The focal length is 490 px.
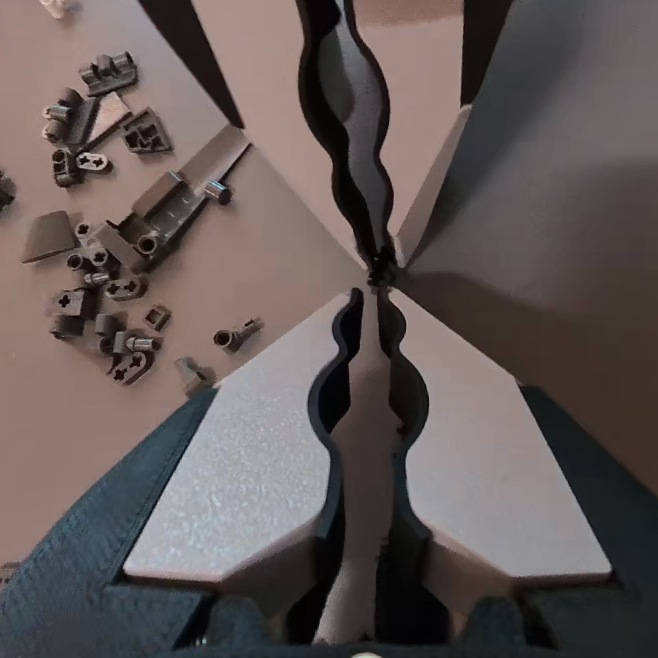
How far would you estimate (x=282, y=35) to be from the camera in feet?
0.397

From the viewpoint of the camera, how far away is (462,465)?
3.00 inches

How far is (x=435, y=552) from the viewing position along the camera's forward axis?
6.6 centimetres

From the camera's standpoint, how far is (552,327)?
6.32 inches

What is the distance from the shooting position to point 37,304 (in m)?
0.216

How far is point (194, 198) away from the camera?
0.210 meters

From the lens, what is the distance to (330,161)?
141mm

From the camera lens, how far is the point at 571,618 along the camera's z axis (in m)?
0.055
